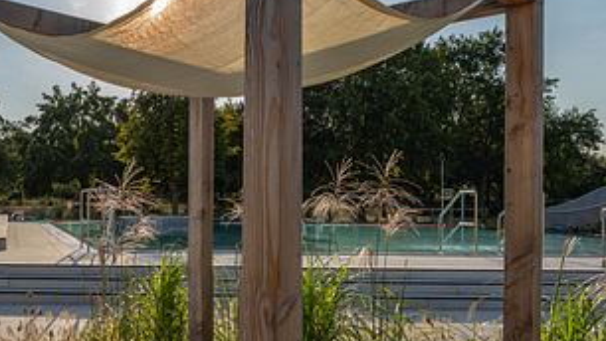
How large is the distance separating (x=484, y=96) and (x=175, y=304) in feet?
83.5

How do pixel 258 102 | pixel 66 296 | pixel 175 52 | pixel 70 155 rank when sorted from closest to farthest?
pixel 258 102
pixel 175 52
pixel 66 296
pixel 70 155

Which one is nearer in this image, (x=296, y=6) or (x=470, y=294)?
(x=296, y=6)

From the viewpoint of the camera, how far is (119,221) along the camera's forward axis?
21.0 feet

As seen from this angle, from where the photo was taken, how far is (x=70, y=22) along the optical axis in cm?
315

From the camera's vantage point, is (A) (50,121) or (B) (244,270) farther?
(A) (50,121)

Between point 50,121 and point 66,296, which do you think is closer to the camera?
point 66,296

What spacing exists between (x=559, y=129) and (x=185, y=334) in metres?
27.1

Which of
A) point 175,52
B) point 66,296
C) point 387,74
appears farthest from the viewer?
point 387,74

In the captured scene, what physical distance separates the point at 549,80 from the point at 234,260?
1089 inches

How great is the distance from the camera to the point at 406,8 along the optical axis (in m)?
3.38

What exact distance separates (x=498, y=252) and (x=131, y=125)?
14.8m

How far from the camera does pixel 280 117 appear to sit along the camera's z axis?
152 cm

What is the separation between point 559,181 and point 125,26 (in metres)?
27.7

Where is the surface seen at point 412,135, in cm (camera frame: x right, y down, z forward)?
(367, -117, 2638)

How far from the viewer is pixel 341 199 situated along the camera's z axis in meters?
4.01

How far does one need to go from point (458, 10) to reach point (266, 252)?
1830 mm

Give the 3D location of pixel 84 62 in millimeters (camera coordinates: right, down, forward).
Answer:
(-1008, -504, 3113)

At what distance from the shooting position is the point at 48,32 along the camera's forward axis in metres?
3.01

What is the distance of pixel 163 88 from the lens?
3.73m

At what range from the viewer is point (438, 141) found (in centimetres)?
2674

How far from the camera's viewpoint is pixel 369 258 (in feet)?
13.2

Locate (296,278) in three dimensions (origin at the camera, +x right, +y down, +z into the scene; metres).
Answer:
(-0.02, 0.24, 1.55)
